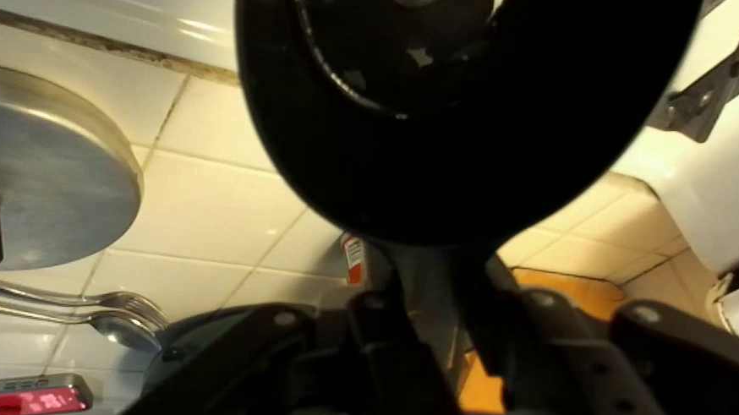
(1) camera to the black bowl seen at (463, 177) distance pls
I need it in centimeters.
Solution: About 15.1 cm
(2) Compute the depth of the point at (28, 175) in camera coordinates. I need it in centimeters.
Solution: About 29.3 cm
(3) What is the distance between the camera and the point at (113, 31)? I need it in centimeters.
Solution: About 26.6 cm
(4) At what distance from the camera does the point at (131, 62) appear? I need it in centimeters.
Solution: About 27.9 cm
